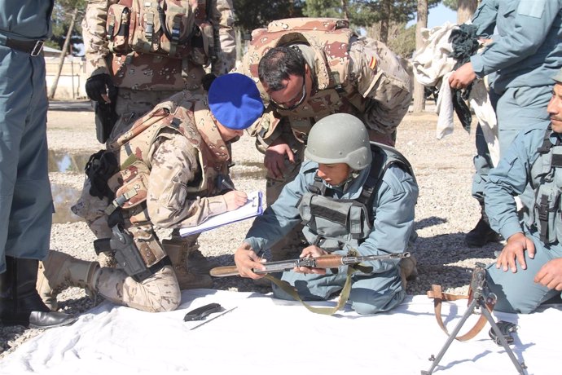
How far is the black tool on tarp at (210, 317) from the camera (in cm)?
376.6
